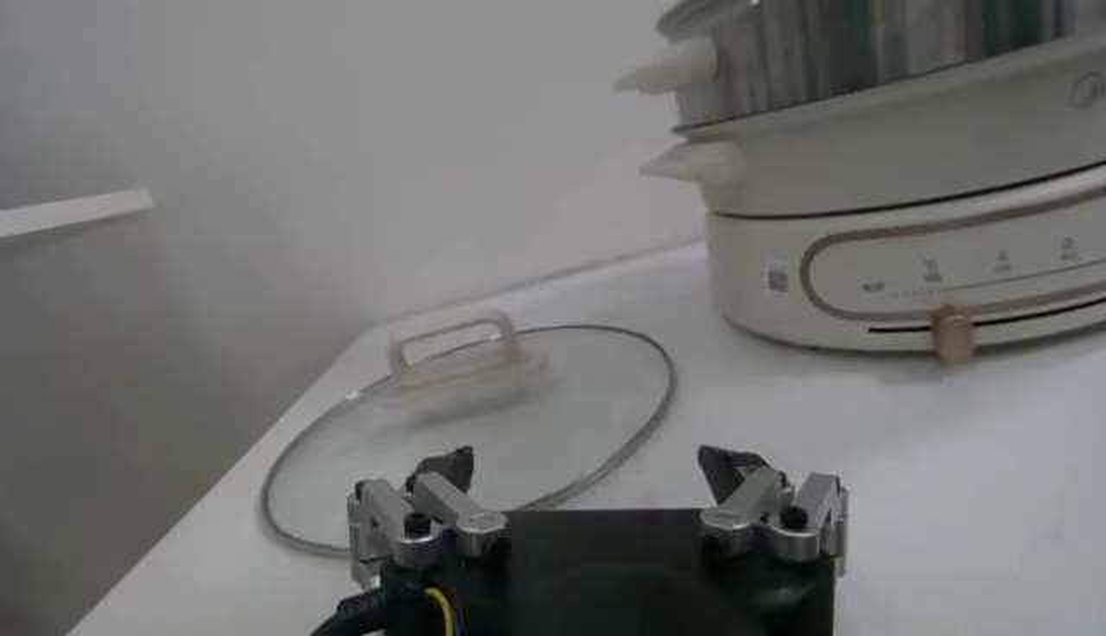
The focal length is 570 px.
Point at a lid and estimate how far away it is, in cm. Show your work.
Pixel: (550, 396)
Edges: (273, 465), (673, 376)
Size in the image = √((673 - 273)² + (465 - 376)²) = 410 px
Real size ≈ 29.2 cm
Distance from the camera = focal length × real size / size in the image = 570 × 29.2 / 410 = 40.6 cm
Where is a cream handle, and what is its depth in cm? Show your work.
Pixel: (508, 355)
Edges: (389, 364), (516, 333)
Size in the image = √((516 - 389)² + (364 - 333)²) = 131 px
Real size ≈ 9.4 cm
Distance from the camera = focal length × real size / size in the image = 570 × 9.4 / 131 = 40.9 cm
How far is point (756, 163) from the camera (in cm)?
33.0
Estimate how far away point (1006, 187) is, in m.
0.27
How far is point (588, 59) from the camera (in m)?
0.66
